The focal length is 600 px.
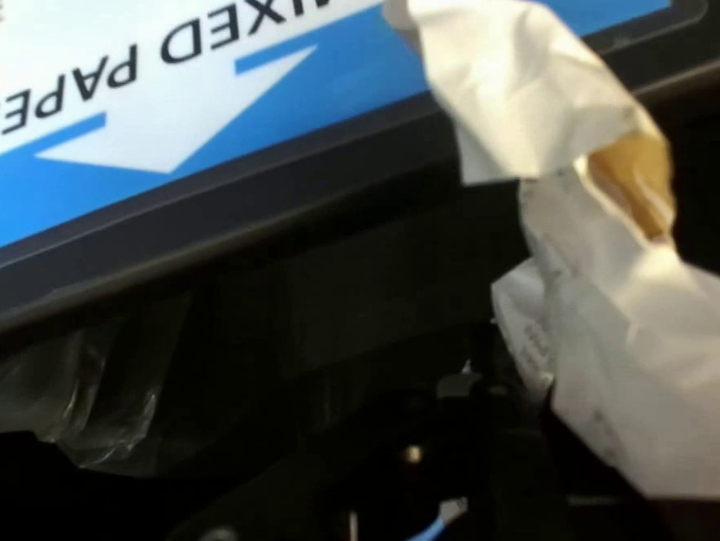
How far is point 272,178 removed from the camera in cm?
16.4

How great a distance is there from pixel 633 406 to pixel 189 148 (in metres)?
0.14

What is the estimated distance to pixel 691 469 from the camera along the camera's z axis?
0.09 m

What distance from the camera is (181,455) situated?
40.2 cm

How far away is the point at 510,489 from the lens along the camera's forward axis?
8.7 centimetres

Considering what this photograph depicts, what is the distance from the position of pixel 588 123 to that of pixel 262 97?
11.0 centimetres

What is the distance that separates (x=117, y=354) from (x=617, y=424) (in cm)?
30.5

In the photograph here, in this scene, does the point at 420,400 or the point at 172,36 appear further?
the point at 172,36

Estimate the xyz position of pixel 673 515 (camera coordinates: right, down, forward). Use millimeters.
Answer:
(44, 34, 81)

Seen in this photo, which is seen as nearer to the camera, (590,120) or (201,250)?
(590,120)

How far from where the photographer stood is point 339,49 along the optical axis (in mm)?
175

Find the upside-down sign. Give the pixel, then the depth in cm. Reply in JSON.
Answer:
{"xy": [120, 91], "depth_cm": 19.8}

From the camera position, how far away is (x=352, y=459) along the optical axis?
102 millimetres

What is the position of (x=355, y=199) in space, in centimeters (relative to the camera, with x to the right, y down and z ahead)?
(-0.1, -1.8, 15.6)

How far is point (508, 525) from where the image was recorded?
7.8cm

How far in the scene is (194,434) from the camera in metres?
0.41

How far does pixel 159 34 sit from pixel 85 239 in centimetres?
7.6
